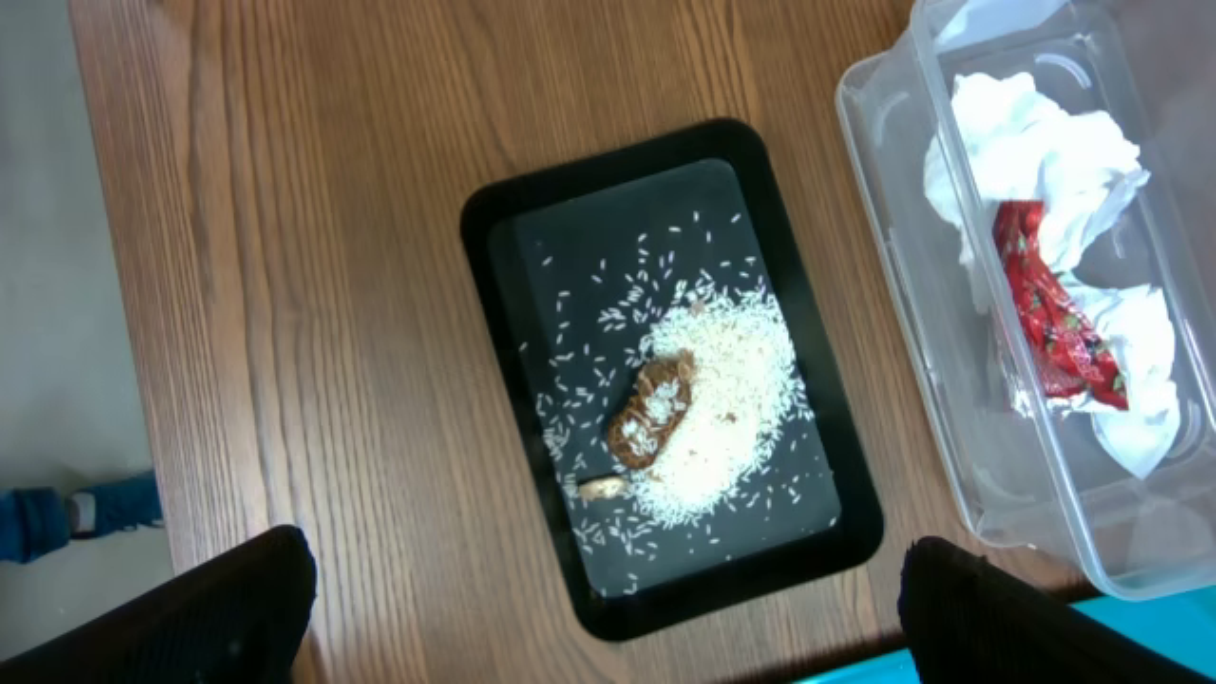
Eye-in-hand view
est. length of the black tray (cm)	28.6
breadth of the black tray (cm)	19.9
